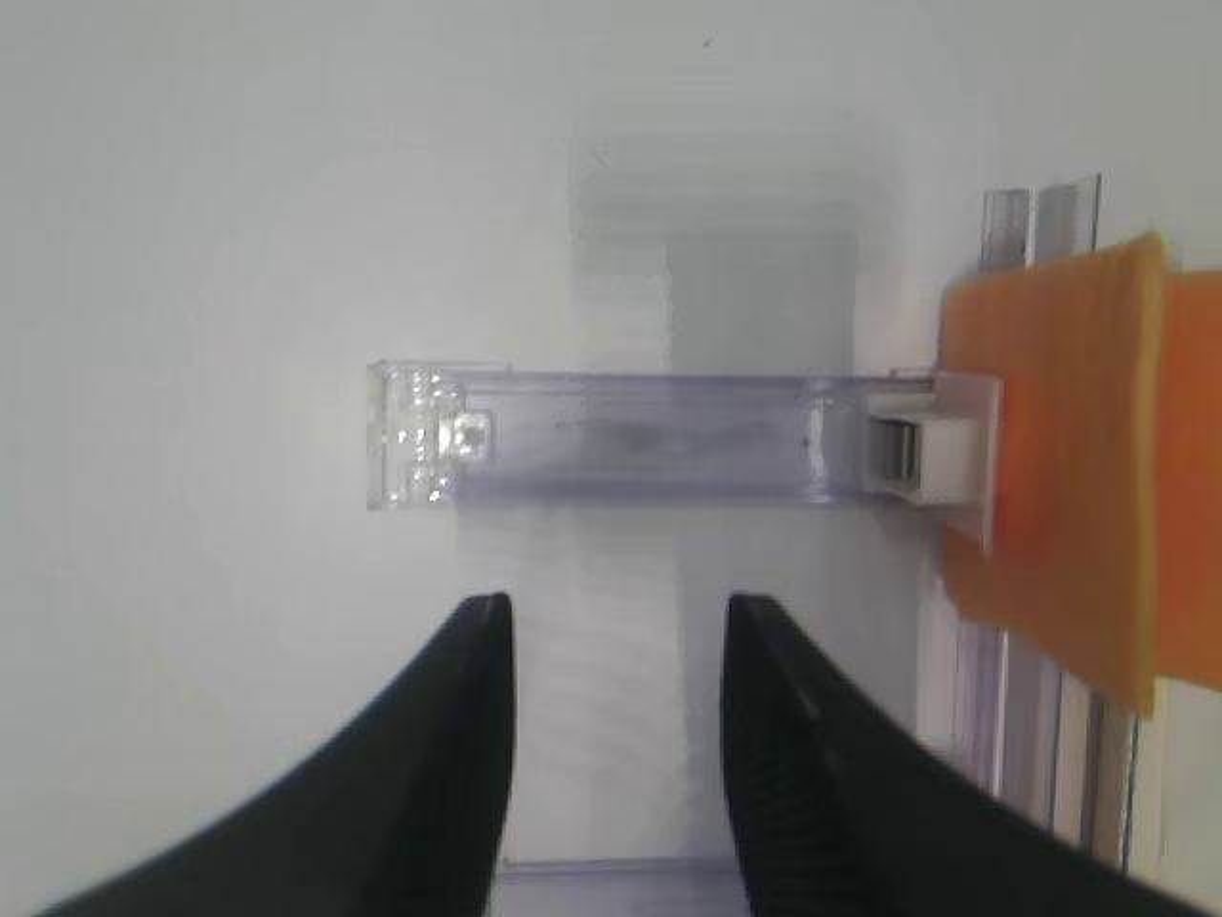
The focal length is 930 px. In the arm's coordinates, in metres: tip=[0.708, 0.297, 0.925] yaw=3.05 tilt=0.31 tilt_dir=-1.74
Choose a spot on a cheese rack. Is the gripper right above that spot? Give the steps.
Cheese rack: at (631, 434)
Where the gripper would land: (600, 489)
Gap right in the picture ≈ 0.008 m
Gap up in the picture ≈ 0.015 m
Picture right, in the arm's axes = (cos(yaw), sin(yaw)) = (cos(3.05), sin(3.05)) = (-0.996, 0.091)
Picture up, in the arm's axes = (-sin(yaw), cos(yaw)) = (-0.091, -0.996)
Move = gap right * picture right + gap up * picture up = 0.008 * (-0.996, 0.091) + 0.015 * (-0.091, -0.996) = (-0.009, -0.014) m
New position = tip + move = (0.708, 0.297) + (-0.009, -0.014) = (0.699, 0.283) m
Distance to move = sqrt((-0.009)^2 + (-0.014)^2) = 0.017 m
Lined up (within 0.02 m)? 0.017 < 0.02, so yes
